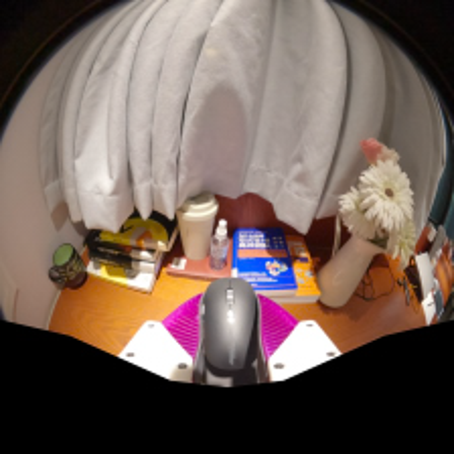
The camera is 37.5 cm above the table.
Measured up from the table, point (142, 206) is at 21.5 cm.
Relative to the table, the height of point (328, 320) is 0.0 cm.
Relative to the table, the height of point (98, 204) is 24.1 cm.
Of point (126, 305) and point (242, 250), point (126, 305) is lower.
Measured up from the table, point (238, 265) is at 4.7 cm.
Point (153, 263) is 5.6 cm above the table.
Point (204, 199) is 18.7 cm above the table.
